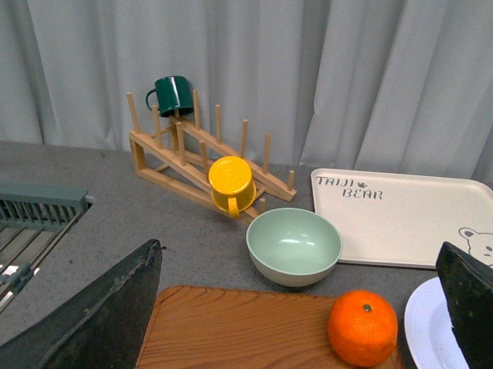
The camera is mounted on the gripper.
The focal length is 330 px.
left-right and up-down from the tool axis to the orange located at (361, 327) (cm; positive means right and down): 8.9, 22.5
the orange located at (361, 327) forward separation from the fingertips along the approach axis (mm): 146
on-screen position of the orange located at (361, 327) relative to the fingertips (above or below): below
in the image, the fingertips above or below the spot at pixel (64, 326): above
